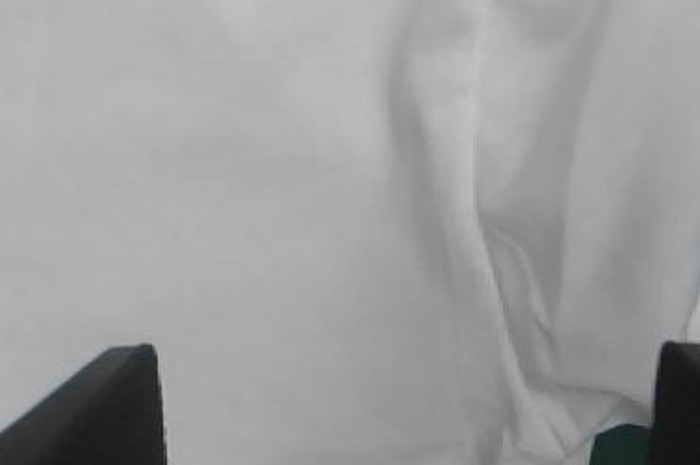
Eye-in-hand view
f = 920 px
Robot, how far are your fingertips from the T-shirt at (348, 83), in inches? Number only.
4.2
